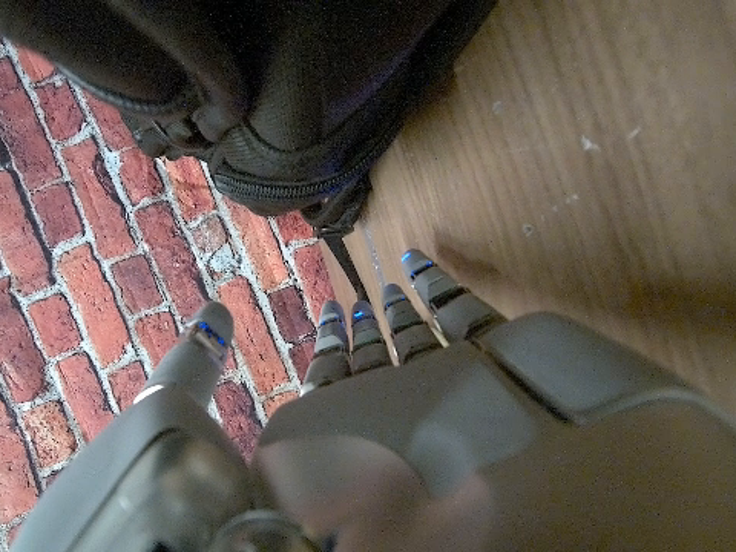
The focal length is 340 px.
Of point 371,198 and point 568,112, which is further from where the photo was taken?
point 371,198

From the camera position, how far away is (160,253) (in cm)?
51.9

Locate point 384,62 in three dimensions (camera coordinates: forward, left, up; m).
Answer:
(0.091, -0.003, 0.051)

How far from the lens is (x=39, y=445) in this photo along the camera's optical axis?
45.6 cm

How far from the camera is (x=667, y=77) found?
91 millimetres

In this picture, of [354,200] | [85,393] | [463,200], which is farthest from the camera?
[85,393]

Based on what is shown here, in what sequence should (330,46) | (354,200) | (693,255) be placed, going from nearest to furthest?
(330,46)
(693,255)
(354,200)

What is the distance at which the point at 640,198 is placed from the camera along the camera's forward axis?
10.5cm

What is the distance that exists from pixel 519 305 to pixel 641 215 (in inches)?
2.53

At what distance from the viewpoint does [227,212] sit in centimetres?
55.2

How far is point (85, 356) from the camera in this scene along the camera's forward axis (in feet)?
1.582

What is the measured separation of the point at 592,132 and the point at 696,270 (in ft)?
0.140

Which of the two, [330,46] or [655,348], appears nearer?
[330,46]

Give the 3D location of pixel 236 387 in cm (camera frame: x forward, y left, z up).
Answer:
(54.4, 22.2, -17.2)

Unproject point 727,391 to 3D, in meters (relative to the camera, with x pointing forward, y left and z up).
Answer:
(0.101, -0.090, -0.027)

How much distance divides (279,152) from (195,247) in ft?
1.664

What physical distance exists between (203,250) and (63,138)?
26.9 cm

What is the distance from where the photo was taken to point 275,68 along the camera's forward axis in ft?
0.250

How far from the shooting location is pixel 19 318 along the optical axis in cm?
45.8

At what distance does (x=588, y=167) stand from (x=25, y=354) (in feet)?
2.311

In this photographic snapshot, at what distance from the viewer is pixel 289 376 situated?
0.571 metres

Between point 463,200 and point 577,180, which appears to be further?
point 463,200

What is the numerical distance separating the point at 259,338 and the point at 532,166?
0.511 m
